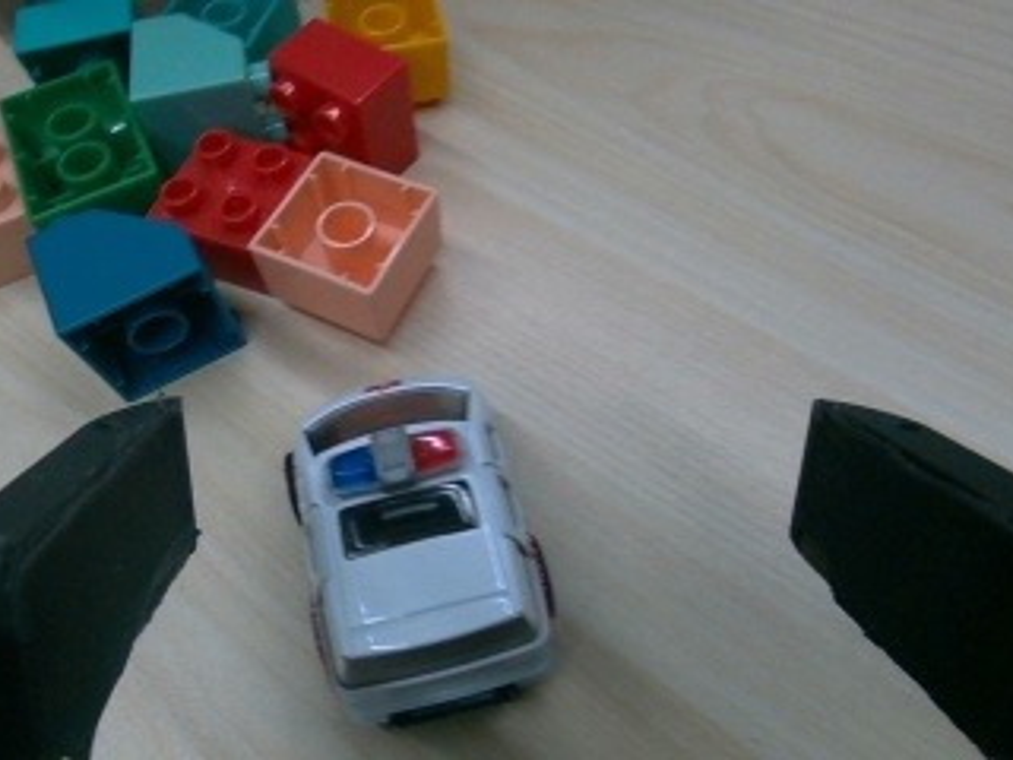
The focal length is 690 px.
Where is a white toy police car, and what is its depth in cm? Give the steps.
Position in the image: (419, 549)
Endpoints: (311, 572), (523, 521)
Size in pixels = √((523 - 311)² + (572 - 521)²) = 218 px
Actual size ≈ 3.4 cm
Depth = focal length × actual size / size in pixels = 690 × 3.4 / 218 = 10.8 cm
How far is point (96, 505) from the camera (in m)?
0.069
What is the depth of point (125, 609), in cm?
7.4
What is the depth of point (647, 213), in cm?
18.0
